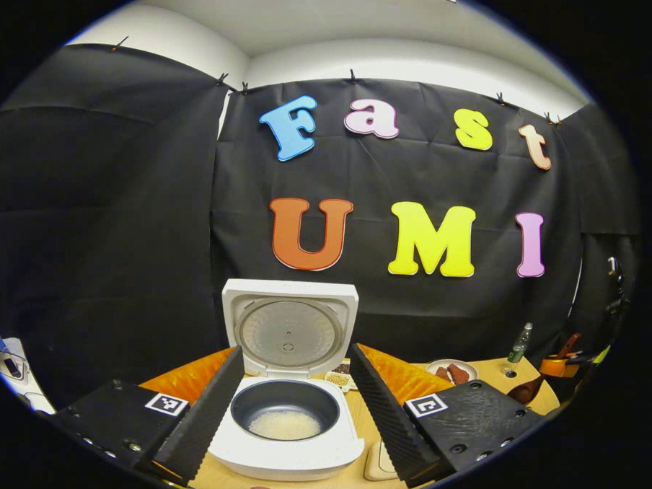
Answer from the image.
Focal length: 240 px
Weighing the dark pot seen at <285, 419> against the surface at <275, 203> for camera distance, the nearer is the dark pot seen at <285, 419>.
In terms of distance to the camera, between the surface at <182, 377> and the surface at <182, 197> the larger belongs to the surface at <182, 197>.
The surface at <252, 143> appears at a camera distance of 84 centimetres.
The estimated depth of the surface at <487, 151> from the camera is 68 centimetres.
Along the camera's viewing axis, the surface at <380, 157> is 78 centimetres out.
